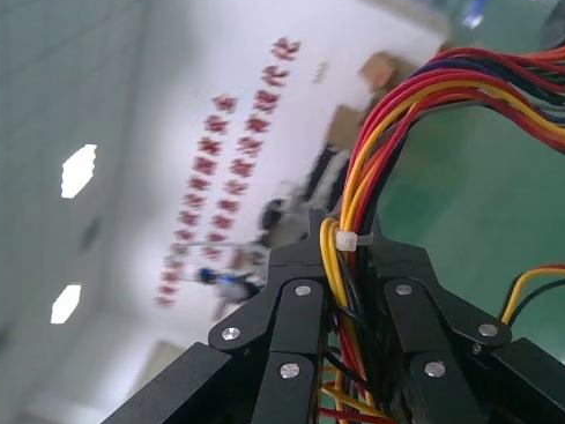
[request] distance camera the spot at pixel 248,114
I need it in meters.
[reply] About 6.632 meters from the camera.
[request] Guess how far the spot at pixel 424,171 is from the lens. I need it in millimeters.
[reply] That's 4914 millimeters.
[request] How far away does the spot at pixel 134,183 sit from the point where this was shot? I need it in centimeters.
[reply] Somewhere near 726.9 centimeters.
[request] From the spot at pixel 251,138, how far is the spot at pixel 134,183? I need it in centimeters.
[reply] It comes to 185.4 centimeters.
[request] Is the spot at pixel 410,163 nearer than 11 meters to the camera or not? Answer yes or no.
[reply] yes
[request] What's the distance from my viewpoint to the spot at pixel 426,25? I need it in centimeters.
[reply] Maybe 592.6 centimeters.
